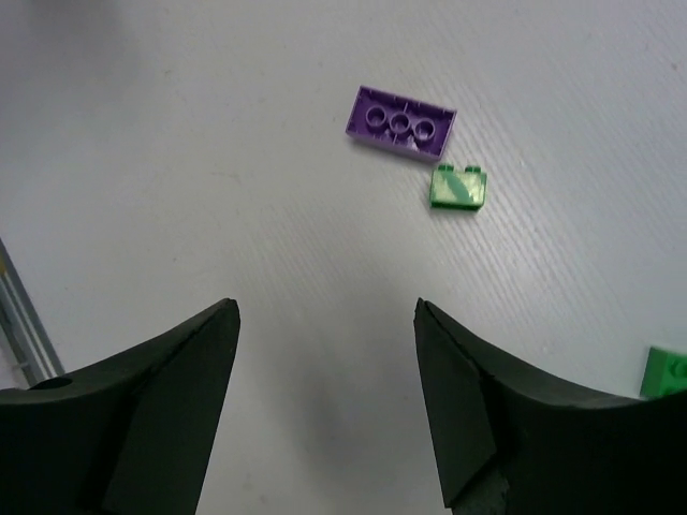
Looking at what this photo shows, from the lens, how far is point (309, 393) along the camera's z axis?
11.80 inches

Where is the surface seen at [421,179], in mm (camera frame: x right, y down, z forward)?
(52, -57, 283)

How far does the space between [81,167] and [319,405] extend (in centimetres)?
27.0

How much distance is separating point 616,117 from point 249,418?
0.319 meters

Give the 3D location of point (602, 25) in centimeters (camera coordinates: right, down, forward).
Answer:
(16.2, -14.9, 25.9)

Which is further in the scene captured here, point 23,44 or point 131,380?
point 23,44

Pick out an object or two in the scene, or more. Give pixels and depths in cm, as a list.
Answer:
- flat purple lego (400, 121): 27.5 cm
- small green lego (458, 187): 24.8 cm

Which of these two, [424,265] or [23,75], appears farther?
[23,75]

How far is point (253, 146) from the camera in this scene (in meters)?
0.309

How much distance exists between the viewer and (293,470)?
302 mm

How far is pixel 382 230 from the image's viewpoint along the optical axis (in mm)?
289

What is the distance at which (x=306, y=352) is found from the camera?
0.985ft

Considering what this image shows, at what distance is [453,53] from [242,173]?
0.169m

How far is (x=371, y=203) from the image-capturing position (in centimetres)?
29.0

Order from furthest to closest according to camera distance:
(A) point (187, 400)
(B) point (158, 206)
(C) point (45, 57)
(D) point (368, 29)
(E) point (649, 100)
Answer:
(C) point (45, 57)
(B) point (158, 206)
(D) point (368, 29)
(E) point (649, 100)
(A) point (187, 400)

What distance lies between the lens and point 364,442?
0.956 ft

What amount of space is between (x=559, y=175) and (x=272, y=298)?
210 mm

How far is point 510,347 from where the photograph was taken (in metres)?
0.271
